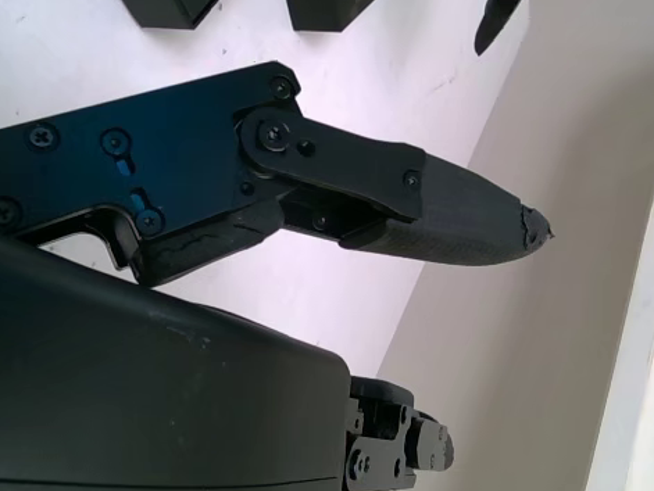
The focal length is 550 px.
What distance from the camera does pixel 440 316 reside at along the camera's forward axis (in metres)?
0.881

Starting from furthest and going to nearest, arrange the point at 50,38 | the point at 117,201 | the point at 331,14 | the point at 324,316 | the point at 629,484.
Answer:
the point at 629,484
the point at 324,316
the point at 331,14
the point at 50,38
the point at 117,201

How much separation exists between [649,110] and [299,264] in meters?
0.862

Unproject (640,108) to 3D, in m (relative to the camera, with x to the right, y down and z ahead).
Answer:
(0.588, -0.257, 1.021)

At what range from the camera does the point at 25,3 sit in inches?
8.79

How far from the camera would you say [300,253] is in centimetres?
48.9

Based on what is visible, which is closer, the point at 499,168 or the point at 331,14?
the point at 331,14

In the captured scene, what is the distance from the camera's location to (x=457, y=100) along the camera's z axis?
2.653 ft

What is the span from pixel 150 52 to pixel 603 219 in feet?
2.893

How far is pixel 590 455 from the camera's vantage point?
80.1 centimetres

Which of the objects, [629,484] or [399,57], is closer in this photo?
[399,57]

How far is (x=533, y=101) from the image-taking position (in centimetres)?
105.2

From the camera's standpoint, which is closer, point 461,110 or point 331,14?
point 331,14

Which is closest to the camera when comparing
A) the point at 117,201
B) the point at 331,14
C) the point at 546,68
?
the point at 117,201

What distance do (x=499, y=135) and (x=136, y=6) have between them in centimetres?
88.2

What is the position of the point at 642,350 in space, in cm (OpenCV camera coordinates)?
(43.7, 14.5, 77.1)

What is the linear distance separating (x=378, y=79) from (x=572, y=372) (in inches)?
22.59

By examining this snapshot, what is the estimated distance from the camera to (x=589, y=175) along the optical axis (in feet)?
3.242

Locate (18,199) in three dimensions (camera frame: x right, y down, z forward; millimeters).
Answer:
(-41, -6, 71)

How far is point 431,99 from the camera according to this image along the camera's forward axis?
70.6 centimetres

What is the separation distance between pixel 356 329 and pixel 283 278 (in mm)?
231

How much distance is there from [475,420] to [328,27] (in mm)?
651

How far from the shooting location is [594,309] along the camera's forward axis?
0.891 m
